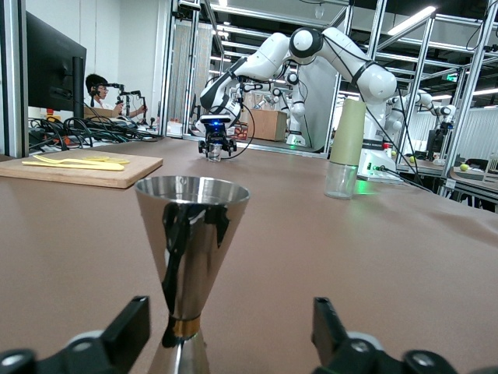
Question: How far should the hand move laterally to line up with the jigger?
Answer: 1.0 cm left.

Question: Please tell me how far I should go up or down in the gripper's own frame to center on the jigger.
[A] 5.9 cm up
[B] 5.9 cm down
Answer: [A] 5.9 cm up

